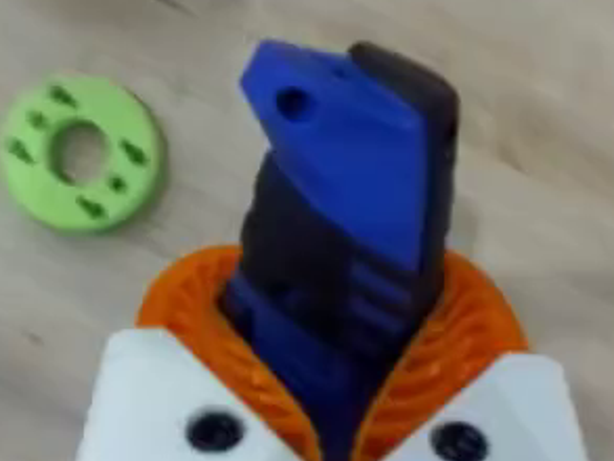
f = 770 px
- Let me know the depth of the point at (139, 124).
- Seen from the camera, the point at (139, 124) lies at a depth of 17.4 inches.
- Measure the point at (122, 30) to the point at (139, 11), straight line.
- The point at (122, 30) and the point at (139, 11) sit about 0.6 inches from each other.
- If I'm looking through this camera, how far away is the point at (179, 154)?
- From the lens, the point at (179, 154) is about 18.1 inches away.
